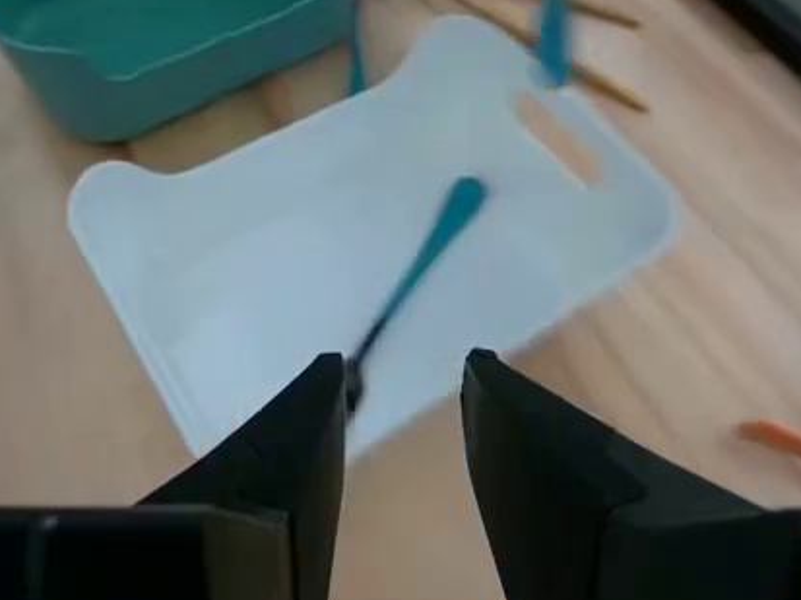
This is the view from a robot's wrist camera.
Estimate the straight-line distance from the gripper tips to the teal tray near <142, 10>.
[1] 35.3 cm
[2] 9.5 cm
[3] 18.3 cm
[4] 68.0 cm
[1]
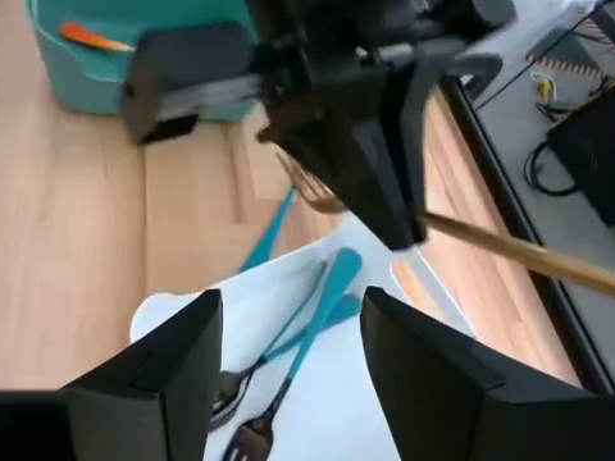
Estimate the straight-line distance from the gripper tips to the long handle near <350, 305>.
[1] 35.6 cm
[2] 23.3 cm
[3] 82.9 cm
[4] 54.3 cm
[2]
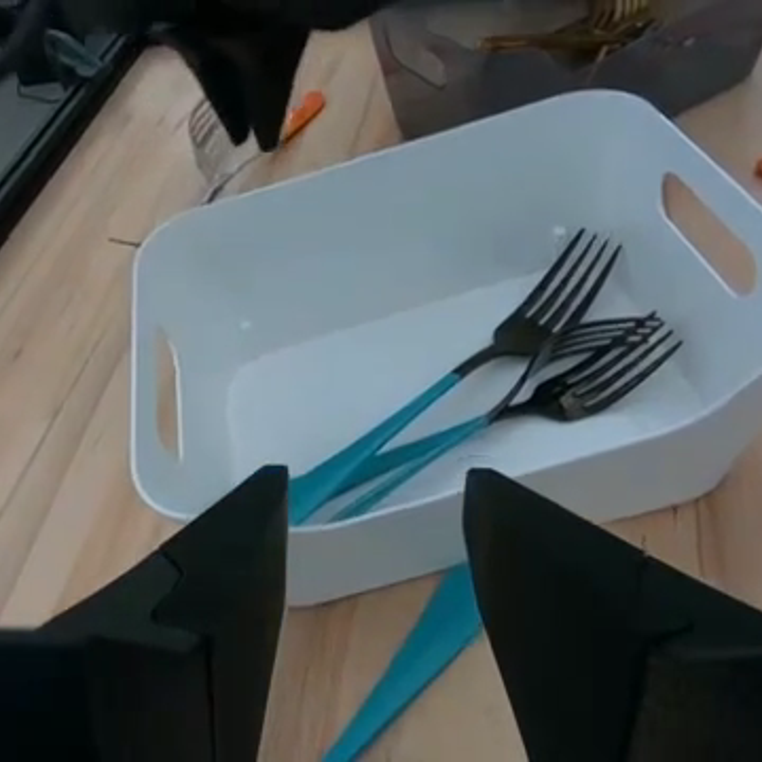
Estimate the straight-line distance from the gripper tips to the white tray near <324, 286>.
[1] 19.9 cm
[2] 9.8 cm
[1]
